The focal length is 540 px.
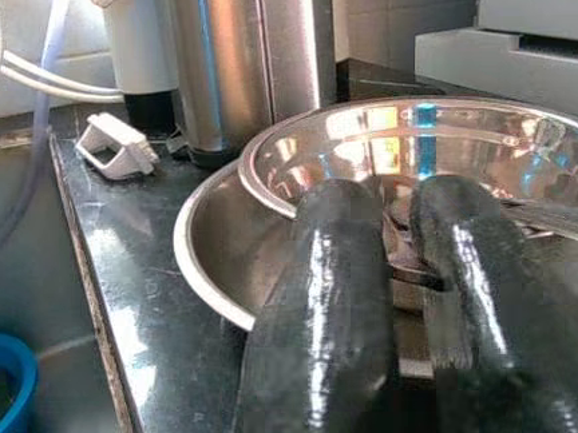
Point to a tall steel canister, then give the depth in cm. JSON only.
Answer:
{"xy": [241, 3], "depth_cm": 30.9}

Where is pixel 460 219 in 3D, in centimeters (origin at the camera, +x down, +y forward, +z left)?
(0.0, 7.8, -2.6)

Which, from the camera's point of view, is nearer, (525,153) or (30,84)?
(525,153)

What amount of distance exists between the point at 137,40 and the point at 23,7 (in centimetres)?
15.0

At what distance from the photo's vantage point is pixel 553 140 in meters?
0.222

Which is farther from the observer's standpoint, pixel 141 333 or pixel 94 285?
pixel 94 285

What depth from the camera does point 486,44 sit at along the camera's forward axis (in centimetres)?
48.3

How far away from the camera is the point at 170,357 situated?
0.628 feet

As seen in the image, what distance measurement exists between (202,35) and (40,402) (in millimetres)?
359

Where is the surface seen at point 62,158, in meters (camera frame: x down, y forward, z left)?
(-0.043, 0.388, 0.164)

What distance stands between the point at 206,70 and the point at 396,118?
0.460 ft

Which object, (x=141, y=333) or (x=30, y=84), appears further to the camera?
(x=30, y=84)

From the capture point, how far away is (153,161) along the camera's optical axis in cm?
35.0

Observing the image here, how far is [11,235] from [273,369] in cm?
49.5

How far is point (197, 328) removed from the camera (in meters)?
0.206

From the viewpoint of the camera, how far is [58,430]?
1.485 ft

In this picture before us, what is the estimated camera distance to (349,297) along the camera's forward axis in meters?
0.062

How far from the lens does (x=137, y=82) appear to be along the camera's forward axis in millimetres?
414
